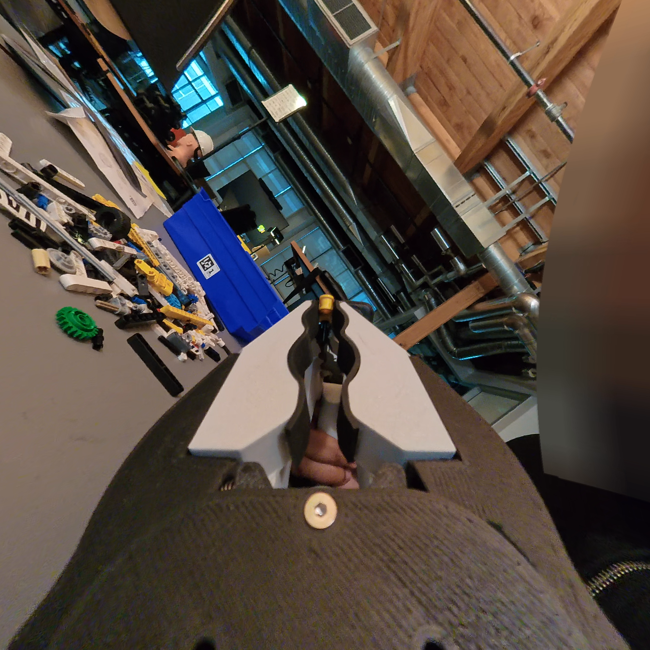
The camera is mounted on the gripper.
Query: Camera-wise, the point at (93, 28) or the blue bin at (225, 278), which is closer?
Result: blue bin at (225, 278)
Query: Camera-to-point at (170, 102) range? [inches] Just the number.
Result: 81.3
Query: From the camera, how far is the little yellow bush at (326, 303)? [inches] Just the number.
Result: 5.0
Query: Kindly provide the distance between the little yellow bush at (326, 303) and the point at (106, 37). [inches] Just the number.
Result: 234.2
